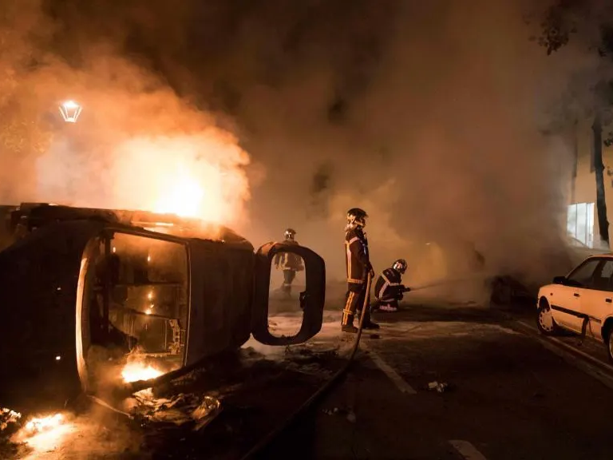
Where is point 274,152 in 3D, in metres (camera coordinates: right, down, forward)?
(-0.89, -2.16, 16.52)

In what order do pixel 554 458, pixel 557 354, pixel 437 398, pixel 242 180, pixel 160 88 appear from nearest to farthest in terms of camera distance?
pixel 554 458 → pixel 437 398 → pixel 557 354 → pixel 160 88 → pixel 242 180

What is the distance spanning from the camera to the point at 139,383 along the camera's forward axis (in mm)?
4605

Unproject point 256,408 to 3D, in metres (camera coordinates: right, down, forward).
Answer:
(-0.42, 1.49, 5.00)

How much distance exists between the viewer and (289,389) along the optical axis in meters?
5.64

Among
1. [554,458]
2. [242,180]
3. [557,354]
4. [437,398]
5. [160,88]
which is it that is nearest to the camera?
[554,458]

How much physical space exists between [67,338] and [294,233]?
8480 mm

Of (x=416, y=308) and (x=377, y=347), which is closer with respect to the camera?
(x=377, y=347)

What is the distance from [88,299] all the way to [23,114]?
8579 mm

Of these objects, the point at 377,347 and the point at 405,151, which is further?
the point at 405,151

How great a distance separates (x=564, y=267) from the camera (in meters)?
13.1

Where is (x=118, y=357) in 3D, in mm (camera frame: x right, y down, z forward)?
(-1726, 1171, 5530)

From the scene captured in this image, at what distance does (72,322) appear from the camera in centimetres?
394

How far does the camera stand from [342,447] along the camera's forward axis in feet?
13.7

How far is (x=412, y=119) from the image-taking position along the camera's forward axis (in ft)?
44.5

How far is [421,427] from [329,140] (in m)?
12.5

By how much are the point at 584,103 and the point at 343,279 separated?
8918 mm

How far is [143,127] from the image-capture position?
11.0 m

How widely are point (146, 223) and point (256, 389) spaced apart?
6.06 feet

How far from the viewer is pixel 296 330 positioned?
9.09 m

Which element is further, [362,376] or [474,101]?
[474,101]

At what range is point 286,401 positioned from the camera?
17.3 feet

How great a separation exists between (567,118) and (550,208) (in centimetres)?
233
